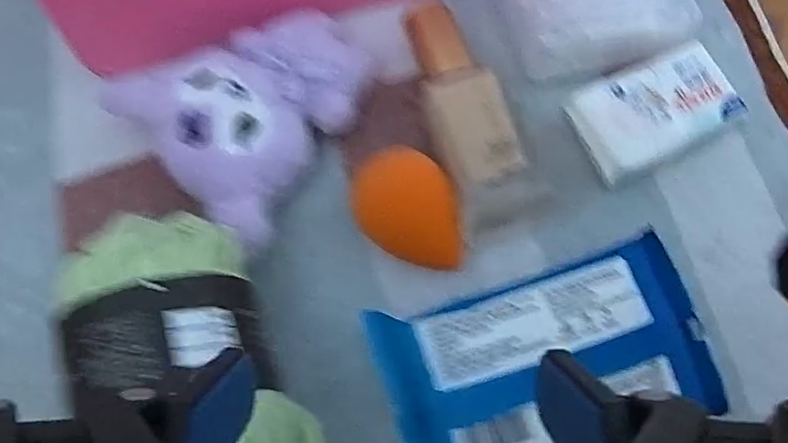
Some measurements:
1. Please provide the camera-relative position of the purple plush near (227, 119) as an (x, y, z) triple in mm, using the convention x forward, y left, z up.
272, 66, 35
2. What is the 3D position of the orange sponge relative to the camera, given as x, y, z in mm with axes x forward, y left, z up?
260, -6, 1
